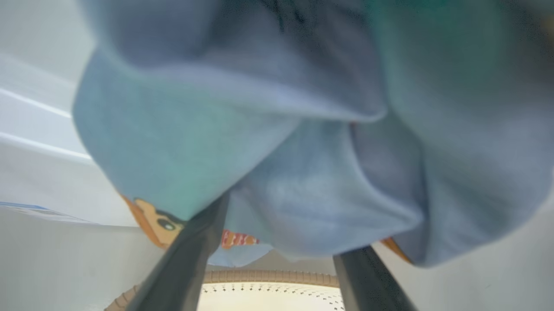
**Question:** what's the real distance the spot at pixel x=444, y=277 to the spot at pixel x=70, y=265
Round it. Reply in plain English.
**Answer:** About 60 centimeters apart.

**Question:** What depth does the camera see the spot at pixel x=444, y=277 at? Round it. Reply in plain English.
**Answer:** About 34 centimeters from the camera.

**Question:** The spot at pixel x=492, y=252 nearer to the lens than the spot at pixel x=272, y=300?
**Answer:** no

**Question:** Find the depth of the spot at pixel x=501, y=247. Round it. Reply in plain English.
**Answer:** About 38 centimeters from the camera.

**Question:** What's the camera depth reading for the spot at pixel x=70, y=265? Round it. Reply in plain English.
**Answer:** Estimated at 29 centimeters.

